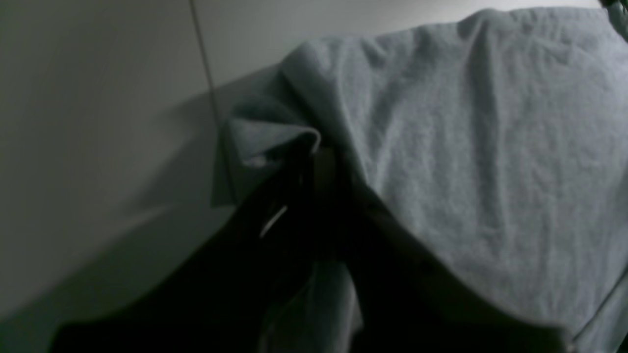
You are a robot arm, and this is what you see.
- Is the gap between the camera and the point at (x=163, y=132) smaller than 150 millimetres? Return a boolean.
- True
